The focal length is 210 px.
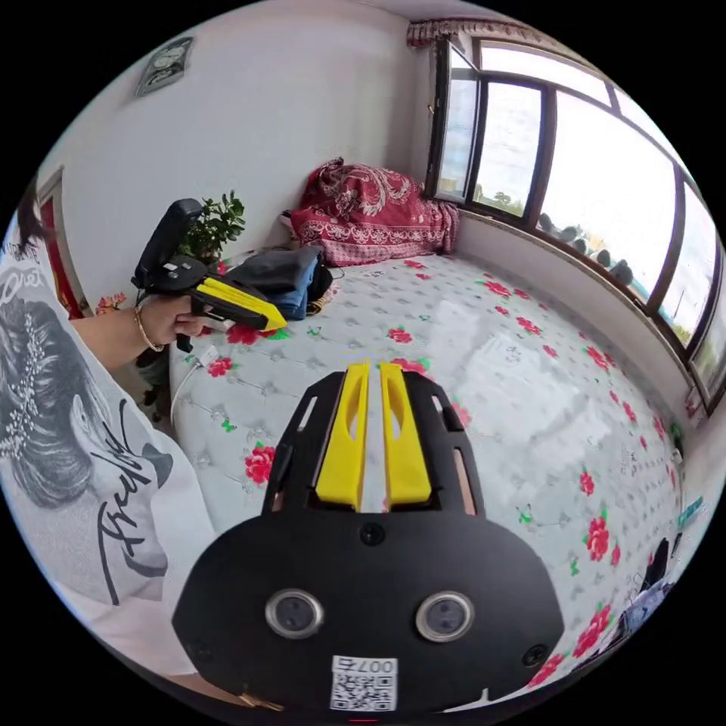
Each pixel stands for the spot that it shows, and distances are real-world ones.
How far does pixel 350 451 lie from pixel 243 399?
1.463 feet

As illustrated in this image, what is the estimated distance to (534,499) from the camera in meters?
0.317

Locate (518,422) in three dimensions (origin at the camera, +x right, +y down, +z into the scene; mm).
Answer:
(392, 130, 447)

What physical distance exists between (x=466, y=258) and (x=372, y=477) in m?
1.458

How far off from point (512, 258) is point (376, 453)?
140.3cm

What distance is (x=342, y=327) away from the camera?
620mm

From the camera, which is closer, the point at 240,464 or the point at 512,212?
the point at 240,464

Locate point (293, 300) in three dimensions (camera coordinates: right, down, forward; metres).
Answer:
(-0.194, -0.193, 0.541)

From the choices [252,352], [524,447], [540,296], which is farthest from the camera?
[540,296]

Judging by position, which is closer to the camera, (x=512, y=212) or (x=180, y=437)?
(x=180, y=437)

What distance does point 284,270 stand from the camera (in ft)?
1.726

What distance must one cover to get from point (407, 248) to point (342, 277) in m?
0.497

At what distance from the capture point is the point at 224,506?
27.6 centimetres

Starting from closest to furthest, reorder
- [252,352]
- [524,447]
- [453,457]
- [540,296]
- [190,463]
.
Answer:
1. [453,457]
2. [190,463]
3. [524,447]
4. [252,352]
5. [540,296]

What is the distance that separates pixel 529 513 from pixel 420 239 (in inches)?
51.59

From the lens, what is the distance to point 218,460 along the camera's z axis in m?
0.330

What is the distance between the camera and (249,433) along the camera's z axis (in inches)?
14.90

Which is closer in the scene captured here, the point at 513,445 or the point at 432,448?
the point at 432,448

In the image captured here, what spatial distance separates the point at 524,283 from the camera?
103.2 cm

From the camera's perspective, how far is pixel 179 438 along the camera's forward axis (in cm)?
34.0

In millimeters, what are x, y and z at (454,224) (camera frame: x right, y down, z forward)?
(588, -956, 1110)

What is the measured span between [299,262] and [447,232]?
3.486ft

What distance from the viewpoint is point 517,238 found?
93.0cm
